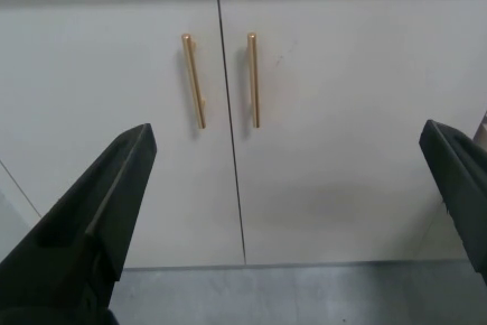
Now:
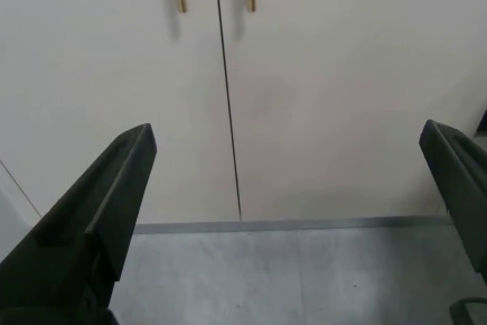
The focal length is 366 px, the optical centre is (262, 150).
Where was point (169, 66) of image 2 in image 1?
[188, 157]
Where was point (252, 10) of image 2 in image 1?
[257, 126]
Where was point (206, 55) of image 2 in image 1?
[219, 149]
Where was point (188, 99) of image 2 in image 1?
[203, 178]
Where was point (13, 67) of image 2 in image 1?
[62, 158]
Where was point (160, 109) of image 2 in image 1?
[180, 185]
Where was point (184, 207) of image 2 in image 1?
[196, 254]
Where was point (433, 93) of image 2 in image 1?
[407, 172]
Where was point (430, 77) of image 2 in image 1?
[404, 162]
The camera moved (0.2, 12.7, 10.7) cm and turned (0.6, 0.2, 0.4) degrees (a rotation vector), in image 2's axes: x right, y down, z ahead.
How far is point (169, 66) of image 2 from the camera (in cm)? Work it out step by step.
Same point in image 1: (188, 157)
Lens distortion: small
Corrected for the turn = (188, 157) rotated by (-0.6, -0.2, -0.4) degrees = (187, 161)
Disparity in y = 161 − 66 = 95 px
Pixels from centre = 161 − 150 = 11 px
Depth = (focal length × move down − pixels from centre × move ahead) / disparity = (366 × 12.7 − 11 × 10.7) / 95 = (4648.2 − 117.7) / 95 = 4530.5 / 95 = 47.7 cm
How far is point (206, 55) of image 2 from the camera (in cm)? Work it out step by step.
Same point in image 1: (219, 149)
Lens distortion: small
Corrected for the turn = (219, 149) rotated by (-0.6, -0.2, -0.4) degrees = (218, 153)
Disparity in y = 153 − 55 = 98 px
Pixels from centre = 153 − 150 = 3 px
Depth = (focal length × move down − pixels from centre × move ahead) / disparity = (366 × 12.7 − 3 × 10.7) / 98 = (4648.2 − 32.1) / 98 = 4616.1 / 98 = 47.1 cm
